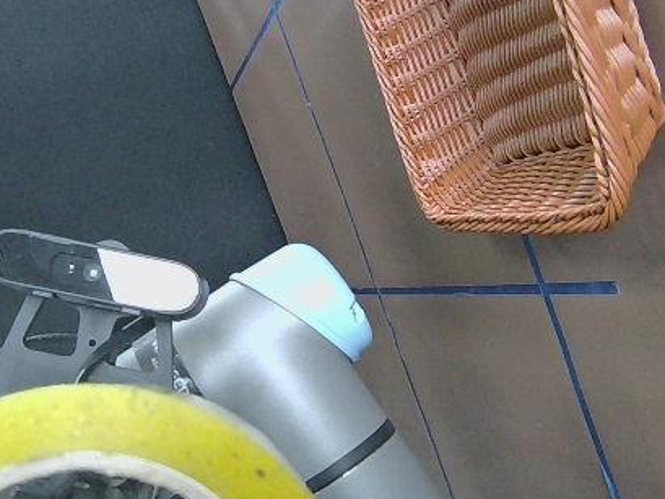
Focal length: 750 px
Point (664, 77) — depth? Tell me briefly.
Roughly 0.44 m from the viewpoint.
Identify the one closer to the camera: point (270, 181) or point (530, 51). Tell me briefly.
Point (530, 51) is closer to the camera.
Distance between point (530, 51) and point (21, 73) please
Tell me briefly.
Looks like 1.06 m.
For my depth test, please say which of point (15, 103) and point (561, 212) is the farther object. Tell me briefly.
Farther: point (15, 103)
